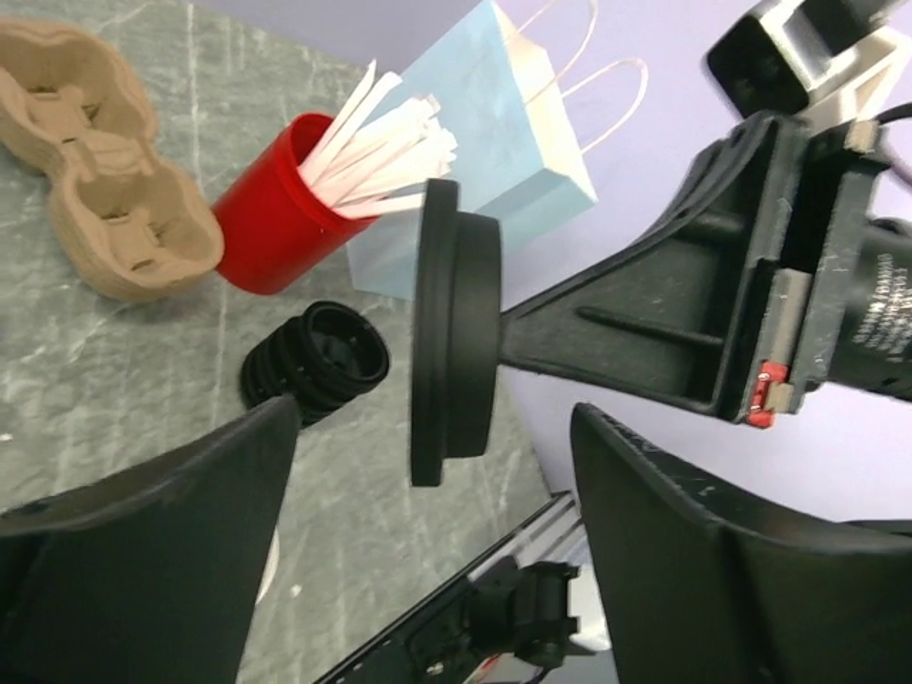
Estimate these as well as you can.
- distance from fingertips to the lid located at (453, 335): 2.1 centimeters.
